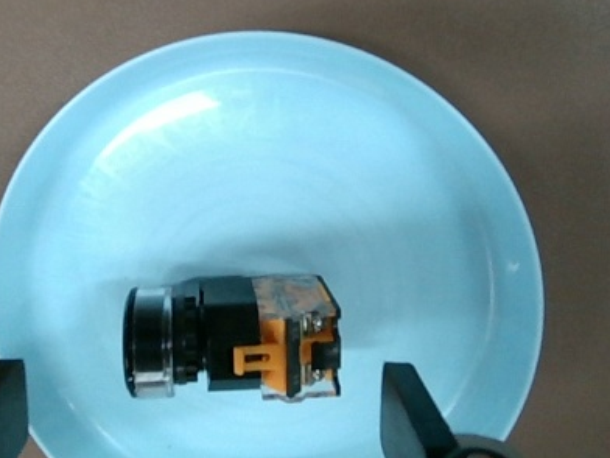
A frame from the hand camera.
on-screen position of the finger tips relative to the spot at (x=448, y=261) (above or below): below
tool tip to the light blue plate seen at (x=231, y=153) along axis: 5 cm
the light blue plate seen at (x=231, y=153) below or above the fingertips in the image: above
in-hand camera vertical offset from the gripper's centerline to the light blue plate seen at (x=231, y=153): up 6 cm
